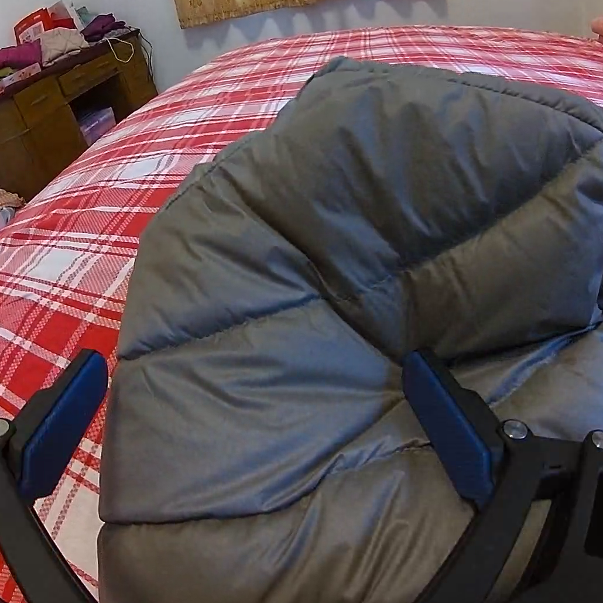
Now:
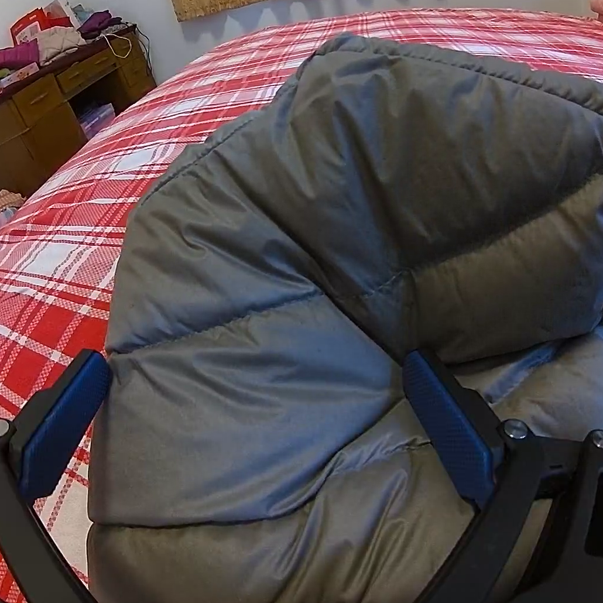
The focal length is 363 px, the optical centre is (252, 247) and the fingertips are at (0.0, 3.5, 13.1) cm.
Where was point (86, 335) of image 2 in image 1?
[91, 342]
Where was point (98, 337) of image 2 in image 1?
[105, 344]
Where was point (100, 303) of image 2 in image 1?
[106, 311]
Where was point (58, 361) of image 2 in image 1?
[63, 367]
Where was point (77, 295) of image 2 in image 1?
[83, 302]
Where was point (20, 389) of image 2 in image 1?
[24, 393]
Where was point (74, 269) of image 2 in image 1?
[78, 276]
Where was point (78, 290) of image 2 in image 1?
[84, 297]
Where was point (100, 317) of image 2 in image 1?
[107, 325]
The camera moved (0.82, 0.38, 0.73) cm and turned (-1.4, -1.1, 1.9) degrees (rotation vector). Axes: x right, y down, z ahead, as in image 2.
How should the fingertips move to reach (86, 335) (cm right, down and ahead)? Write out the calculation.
Same point in image 1: (91, 342)
Lens distortion: too large to triangulate
Depth ≈ 19.8 cm
Right of the camera ≈ -10.0 cm
Down from the camera ≈ 5.3 cm
From the fingertips = (right, down, depth) - fingertips = (-10.0, 5.3, 19.8) - (0.0, 3.5, 13.1) = (-10.0, 1.8, 6.7) cm
Between the fingers? no
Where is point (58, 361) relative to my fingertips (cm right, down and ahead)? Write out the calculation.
Same point in image 1: (63, 367)
Lens distortion: too large to triangulate
Depth ≈ 18.7 cm
Right of the camera ≈ -11.6 cm
Down from the camera ≈ 6.8 cm
From the fingertips = (right, down, depth) - fingertips = (-11.6, 6.8, 18.7) - (0.0, 3.5, 13.1) = (-11.6, 3.3, 5.6) cm
Between the fingers? no
